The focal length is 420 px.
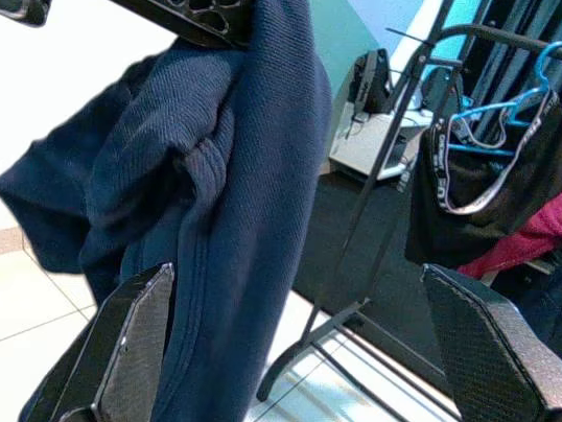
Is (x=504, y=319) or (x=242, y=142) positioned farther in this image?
(x=242, y=142)

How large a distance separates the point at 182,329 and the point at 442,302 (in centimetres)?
7.2

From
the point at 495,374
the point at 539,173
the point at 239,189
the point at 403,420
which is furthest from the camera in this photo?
the point at 403,420

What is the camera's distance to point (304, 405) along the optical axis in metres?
0.959

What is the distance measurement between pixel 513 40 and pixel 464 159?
205 mm

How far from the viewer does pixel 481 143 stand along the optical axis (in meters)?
0.679

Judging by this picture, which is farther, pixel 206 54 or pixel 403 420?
pixel 403 420

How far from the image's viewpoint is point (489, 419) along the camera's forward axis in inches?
3.14

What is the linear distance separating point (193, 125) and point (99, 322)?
0.055m

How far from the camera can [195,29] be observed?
12.1 cm

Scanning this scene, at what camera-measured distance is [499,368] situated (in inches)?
3.01

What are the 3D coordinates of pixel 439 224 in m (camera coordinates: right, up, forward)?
(0.266, -0.022, 0.725)

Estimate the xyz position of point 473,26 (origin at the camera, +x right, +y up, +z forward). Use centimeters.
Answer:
(31.9, 30.6, 72.0)

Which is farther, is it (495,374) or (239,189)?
(239,189)

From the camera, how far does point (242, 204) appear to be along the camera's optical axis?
0.122m

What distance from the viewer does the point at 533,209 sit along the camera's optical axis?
2.230 feet

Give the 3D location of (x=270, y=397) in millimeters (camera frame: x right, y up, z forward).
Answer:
(-26, -425, 957)

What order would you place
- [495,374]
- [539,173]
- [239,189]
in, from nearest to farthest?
1. [495,374]
2. [239,189]
3. [539,173]

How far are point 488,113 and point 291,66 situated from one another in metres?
0.675

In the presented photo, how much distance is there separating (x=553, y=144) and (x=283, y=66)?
2.223 ft

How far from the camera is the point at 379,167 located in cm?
80.7

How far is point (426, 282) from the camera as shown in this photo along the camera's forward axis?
111 millimetres
